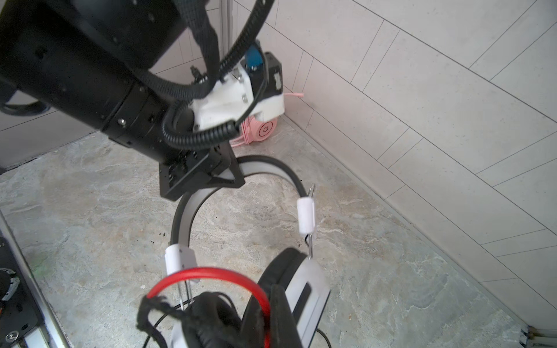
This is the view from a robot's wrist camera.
- Tell which is farther away: the earcups near 307,289 or pixel 192,200. (Use n/a if it's out of view.)
= pixel 192,200
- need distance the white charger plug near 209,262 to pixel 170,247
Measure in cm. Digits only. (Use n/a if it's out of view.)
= n/a
